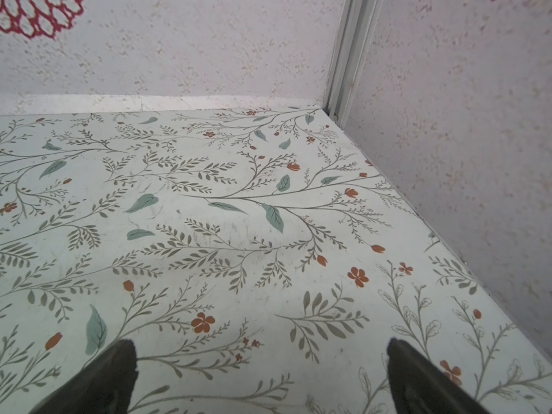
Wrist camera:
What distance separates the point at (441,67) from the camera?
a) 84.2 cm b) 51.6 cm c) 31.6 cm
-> c
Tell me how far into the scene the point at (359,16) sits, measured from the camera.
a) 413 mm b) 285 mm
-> a
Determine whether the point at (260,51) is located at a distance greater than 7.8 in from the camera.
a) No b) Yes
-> b
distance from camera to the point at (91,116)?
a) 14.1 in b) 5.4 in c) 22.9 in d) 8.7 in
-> a
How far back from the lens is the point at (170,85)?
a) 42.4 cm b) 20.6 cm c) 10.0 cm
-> a
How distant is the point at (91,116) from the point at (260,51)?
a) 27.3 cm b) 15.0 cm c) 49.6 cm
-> a
